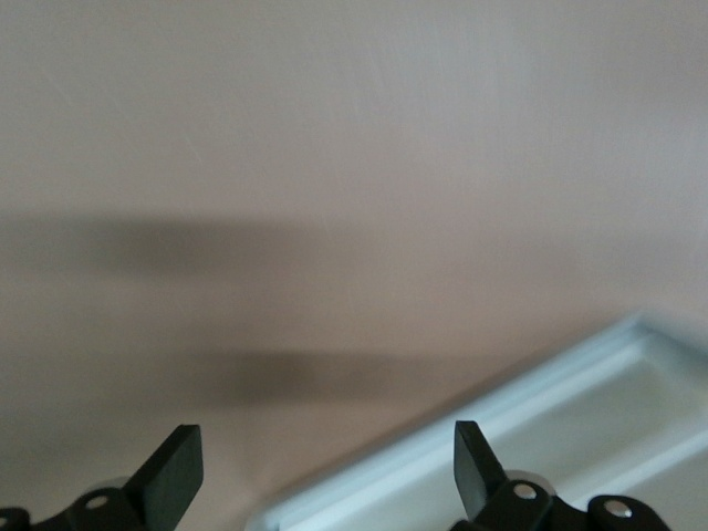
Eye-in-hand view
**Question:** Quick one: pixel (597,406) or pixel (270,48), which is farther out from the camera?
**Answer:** pixel (597,406)

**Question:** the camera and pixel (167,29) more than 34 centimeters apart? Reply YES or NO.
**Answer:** NO.

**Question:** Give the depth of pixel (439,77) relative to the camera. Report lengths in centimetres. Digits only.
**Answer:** 21

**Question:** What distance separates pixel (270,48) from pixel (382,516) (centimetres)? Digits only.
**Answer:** 26

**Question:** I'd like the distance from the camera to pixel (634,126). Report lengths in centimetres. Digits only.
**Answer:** 23

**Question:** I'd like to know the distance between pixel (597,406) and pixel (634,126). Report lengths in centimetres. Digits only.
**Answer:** 16

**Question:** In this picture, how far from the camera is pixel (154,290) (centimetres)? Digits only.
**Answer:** 23

